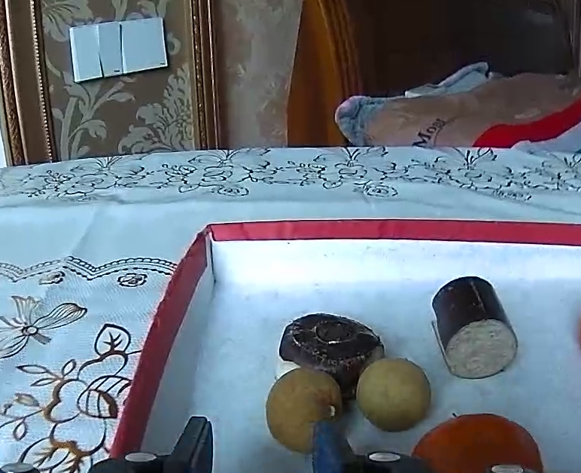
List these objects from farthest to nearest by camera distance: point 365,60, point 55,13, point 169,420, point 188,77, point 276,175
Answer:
point 365,60 → point 188,77 → point 55,13 → point 276,175 → point 169,420

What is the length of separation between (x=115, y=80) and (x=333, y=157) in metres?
0.493

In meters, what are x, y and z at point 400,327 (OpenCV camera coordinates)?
(0.054, 0.044, 0.273)

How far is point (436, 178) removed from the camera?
1.635 feet

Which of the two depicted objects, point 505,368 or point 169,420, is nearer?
point 169,420

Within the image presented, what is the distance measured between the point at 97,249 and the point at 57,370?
0.440 feet

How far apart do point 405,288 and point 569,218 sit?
8.26 inches

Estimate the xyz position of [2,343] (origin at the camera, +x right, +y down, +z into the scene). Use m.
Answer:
(-0.148, 0.052, 0.259)

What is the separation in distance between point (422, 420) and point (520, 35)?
6.608 ft

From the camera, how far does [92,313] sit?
0.949 feet

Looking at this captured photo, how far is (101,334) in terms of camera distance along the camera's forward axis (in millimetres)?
270

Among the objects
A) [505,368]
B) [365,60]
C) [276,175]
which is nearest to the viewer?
[505,368]

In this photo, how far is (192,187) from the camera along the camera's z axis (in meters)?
0.472

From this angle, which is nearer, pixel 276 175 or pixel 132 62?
pixel 276 175

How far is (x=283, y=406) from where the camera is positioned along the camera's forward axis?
0.191 m

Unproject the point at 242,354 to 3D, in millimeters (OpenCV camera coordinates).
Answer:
(-22, 54, 254)

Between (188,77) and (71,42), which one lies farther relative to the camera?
(188,77)

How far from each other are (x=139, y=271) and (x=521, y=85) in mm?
1469

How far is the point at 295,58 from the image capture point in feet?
3.888

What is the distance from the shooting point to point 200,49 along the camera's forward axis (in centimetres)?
98.9

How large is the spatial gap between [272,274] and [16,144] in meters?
0.633

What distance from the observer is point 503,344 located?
0.227 meters

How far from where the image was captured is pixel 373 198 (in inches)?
17.60
